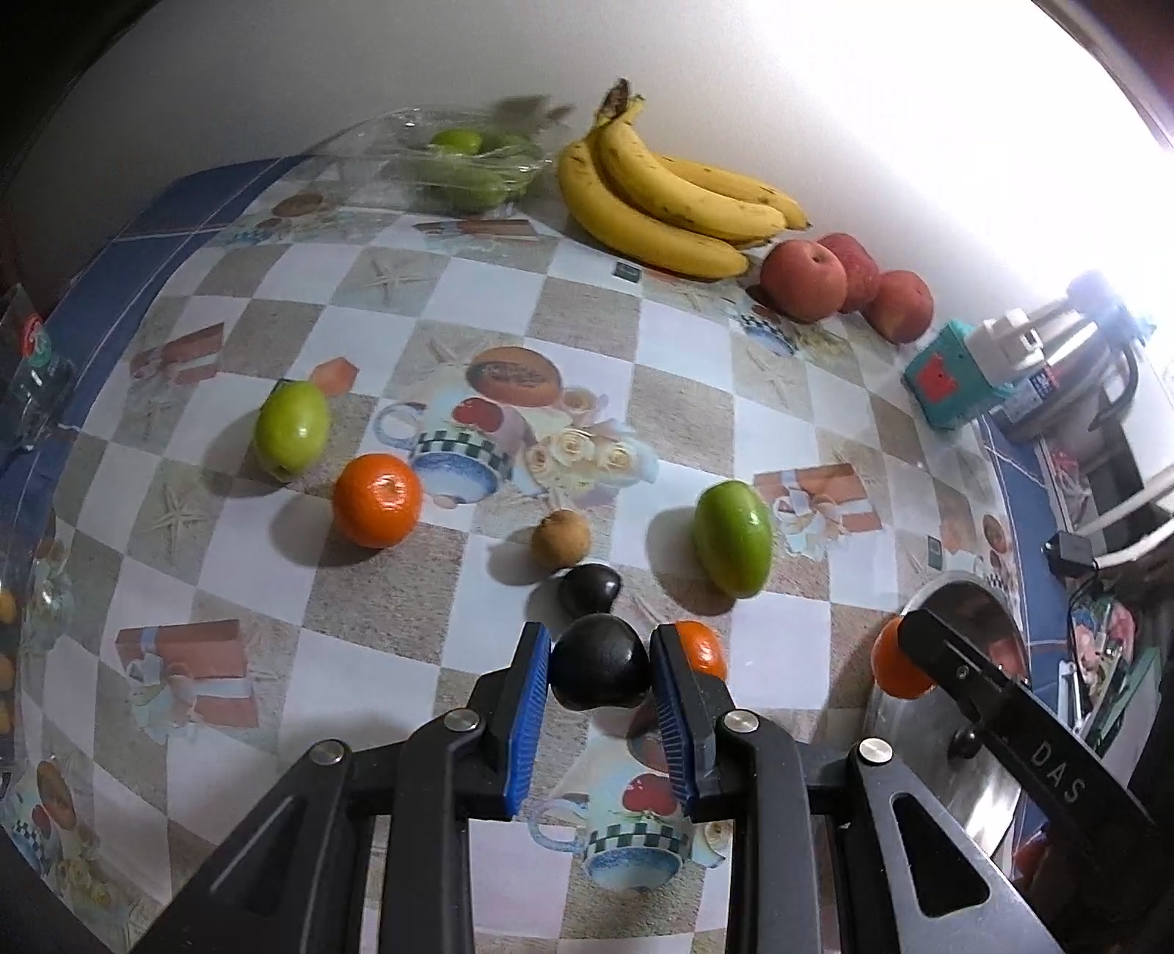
Assuming identical actual sizes, which would cover more pixels: the dark round fruit near column 601, row 657 or the green fruit near column 731, row 521?
the dark round fruit
Should a rope on the teal box near column 943, row 376 be pulled leftwards to centre it in the frame?
yes
Which half of a non-mirrored copy of this photo contains the part of the teal box near column 943, row 376, right or left?
right
